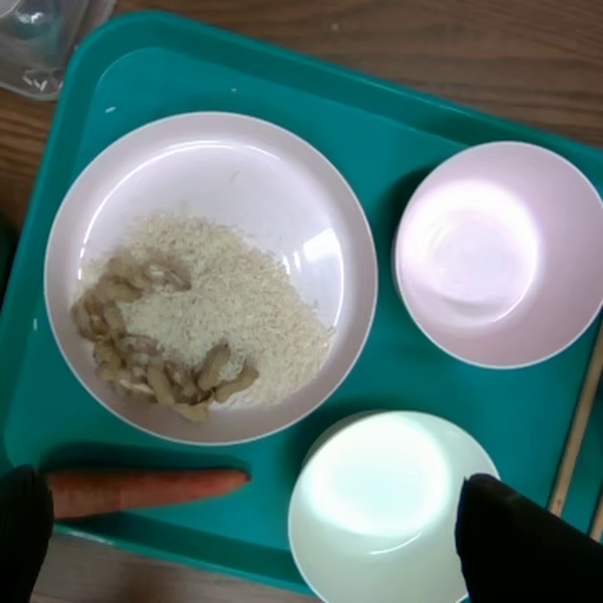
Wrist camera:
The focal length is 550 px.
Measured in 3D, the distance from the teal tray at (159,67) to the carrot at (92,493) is 9.6 inches.
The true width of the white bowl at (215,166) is 7.3 inches.
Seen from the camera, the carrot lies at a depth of 11.9 inches.
